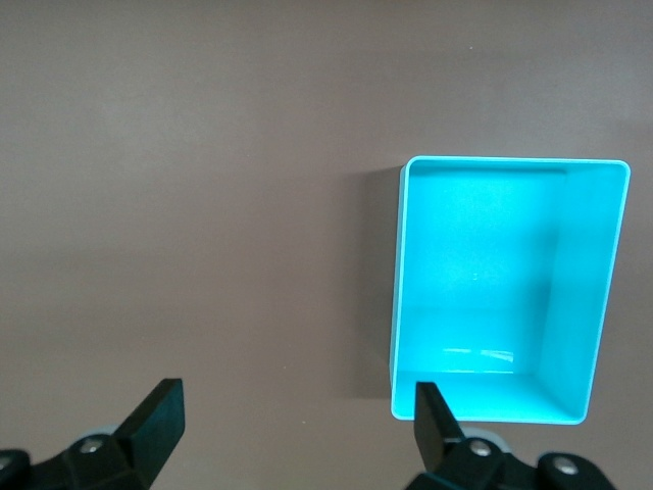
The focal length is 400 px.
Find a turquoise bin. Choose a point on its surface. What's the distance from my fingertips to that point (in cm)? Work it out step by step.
Where the fingertips would meet: at (303, 390), depth ≈ 16.4 cm
Turquoise bin: at (576, 296), depth ≈ 49.8 cm
Ahead = object depth - fingertip depth = 49.8 - 16.4 = 33.4 cm
Right of the fingertips ≈ 32.6 cm
Down from the fingertips ≈ 0.4 cm
Distance = √(ahead² + right² + down²) = √(33.4² + 32.6² + 0.4²) = 46.7 cm
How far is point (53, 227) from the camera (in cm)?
55.3
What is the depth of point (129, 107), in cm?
51.8
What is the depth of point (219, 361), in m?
0.59
